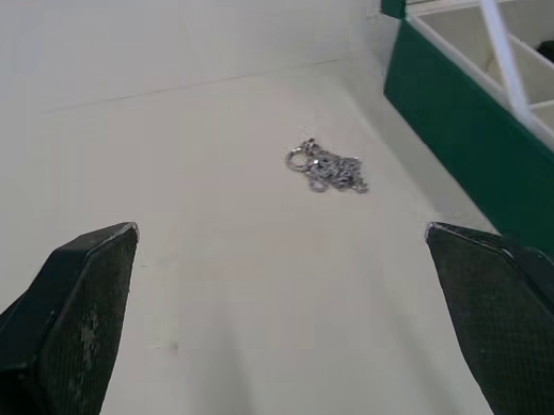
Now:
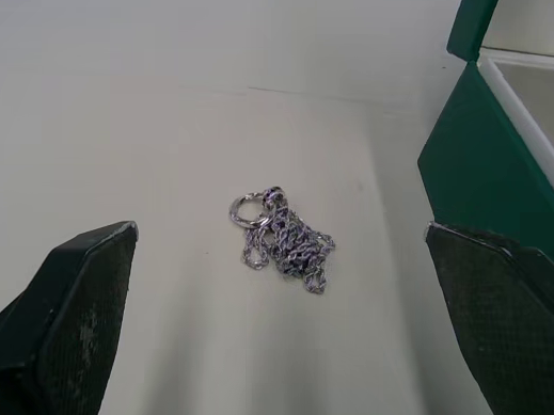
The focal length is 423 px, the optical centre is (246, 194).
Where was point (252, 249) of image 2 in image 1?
[314, 181]
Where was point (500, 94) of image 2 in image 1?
[431, 35]
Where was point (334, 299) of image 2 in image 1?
[376, 192]
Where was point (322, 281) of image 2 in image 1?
[365, 185]
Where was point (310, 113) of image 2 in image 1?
[297, 81]
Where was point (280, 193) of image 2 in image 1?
[314, 143]
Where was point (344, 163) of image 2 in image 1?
[338, 109]
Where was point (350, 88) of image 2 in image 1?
[314, 53]
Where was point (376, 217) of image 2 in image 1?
[376, 136]
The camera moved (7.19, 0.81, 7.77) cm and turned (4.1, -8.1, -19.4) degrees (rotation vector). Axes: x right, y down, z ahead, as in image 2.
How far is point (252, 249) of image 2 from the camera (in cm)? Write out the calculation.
Match in image 1: (314, 181)
Lens distortion: small
With the camera's turn undone = (314, 181) rotated by (-4.1, 8.1, 19.4) degrees = (372, 245)
Parallax in x = 372 - 252 = 120 px
Pixels from centre = 372 - 246 = 126 px
Depth = (focal length * move right - pixels from centre * move ahead) / parallax = (423 * 7.19 - 126 * 7.77) / 120 = (3041.37 - 979.02) / 120 = 2062.35 / 120 = 17.2 cm
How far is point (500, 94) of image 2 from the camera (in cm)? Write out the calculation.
Match in image 1: (431, 35)
Lens distortion: small
With the camera's turn undone = (431, 35) rotated by (-4.1, 8.1, 19.4) degrees = (543, 141)
Parallax in y = 141 - 94 = 47 px
Pixels from centre = 141 - 194 = -53 px
Depth = (focal length * move down - pixels from centre * move ahead) / parallax = (423 * 0.81 - (-53) * 7.77) / 47 = (342.63 - (-411.81)) / 47 = 754.44 / 47 = 16.1 cm
